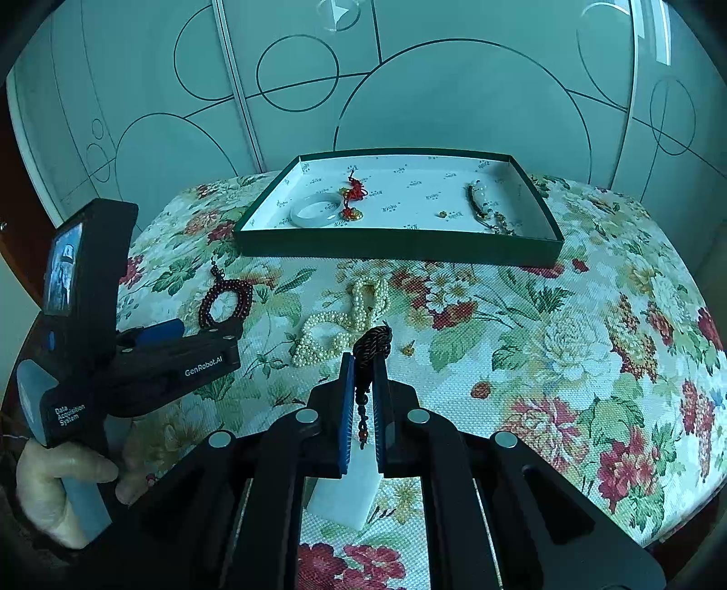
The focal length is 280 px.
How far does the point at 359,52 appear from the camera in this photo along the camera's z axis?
12.63 inches

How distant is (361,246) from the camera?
25.7cm

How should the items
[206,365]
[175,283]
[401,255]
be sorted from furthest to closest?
[175,283] → [401,255] → [206,365]

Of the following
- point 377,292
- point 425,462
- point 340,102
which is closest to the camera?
point 425,462

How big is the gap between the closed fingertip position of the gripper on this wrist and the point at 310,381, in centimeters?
7.7

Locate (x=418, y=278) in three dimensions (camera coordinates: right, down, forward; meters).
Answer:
(0.048, -0.012, 0.244)

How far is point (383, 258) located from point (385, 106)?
303 millimetres

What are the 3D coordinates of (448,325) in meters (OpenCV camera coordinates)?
(0.065, 0.025, 0.208)

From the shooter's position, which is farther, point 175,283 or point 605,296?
point 175,283

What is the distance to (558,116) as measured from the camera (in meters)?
0.32

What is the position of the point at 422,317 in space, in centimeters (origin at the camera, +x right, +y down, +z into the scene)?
(4.6, 1.9, 21.7)

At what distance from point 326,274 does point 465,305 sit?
12.9 centimetres

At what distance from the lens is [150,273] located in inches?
12.28

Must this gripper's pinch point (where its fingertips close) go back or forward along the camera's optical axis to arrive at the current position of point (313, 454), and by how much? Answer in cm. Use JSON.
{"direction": "back", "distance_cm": 6.1}

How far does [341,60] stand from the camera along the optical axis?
33.4cm

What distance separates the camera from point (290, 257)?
0.935 feet

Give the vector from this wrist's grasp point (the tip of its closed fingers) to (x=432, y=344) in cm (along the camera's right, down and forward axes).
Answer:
(4.9, 0.1, 7.0)

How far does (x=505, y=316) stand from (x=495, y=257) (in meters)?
0.06

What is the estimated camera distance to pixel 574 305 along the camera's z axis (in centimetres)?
20.1

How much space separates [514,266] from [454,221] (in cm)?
8.7

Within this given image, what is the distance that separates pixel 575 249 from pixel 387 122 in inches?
13.83

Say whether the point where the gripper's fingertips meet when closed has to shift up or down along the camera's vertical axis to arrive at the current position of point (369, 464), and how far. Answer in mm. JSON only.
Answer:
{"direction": "down", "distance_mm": 66}

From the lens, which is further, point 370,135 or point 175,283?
point 370,135

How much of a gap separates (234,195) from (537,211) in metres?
0.46

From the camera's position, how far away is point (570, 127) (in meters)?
0.33

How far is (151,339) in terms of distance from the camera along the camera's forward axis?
178mm

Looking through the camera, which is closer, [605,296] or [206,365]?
[206,365]
